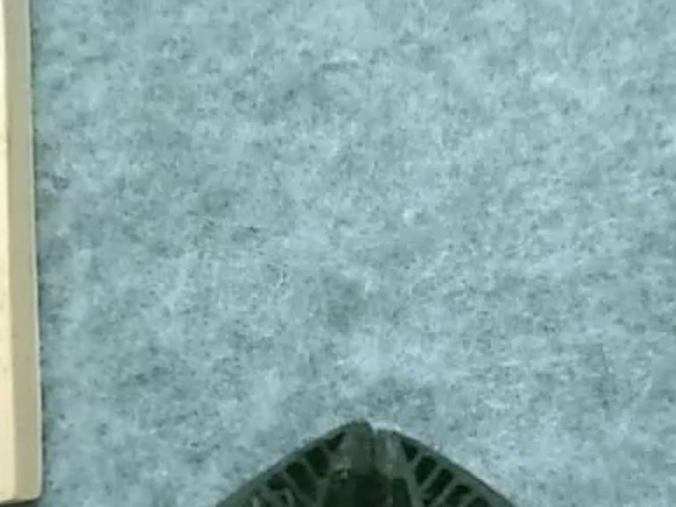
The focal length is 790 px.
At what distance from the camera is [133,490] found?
152 millimetres

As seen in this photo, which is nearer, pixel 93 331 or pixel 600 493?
pixel 600 493

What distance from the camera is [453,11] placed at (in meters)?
0.159

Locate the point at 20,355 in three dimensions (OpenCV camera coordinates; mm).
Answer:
(-61, 20, 159)

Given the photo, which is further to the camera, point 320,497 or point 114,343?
point 114,343

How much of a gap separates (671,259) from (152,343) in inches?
3.90

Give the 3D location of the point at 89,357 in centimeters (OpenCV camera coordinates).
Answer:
(-4.9, 2.1, 16.2)

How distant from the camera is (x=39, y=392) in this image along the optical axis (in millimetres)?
161

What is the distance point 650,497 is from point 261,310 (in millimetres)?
78

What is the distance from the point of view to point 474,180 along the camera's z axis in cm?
14.7

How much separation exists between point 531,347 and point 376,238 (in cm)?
3.6

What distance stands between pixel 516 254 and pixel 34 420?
97 mm

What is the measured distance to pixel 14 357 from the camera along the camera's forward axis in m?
0.158

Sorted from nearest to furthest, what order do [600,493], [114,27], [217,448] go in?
[600,493]
[217,448]
[114,27]

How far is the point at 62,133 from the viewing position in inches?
7.02

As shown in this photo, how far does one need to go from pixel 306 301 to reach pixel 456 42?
59mm

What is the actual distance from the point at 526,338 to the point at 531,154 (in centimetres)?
3.5

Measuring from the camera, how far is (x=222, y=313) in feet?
0.511

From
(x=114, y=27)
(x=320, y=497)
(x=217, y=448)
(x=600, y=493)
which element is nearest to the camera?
(x=320, y=497)

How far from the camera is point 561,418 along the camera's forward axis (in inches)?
5.19

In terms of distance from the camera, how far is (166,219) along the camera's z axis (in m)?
0.165

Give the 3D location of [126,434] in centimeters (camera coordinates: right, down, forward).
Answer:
(-4.0, 3.5, 15.6)

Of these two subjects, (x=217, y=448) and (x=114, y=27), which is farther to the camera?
(x=114, y=27)
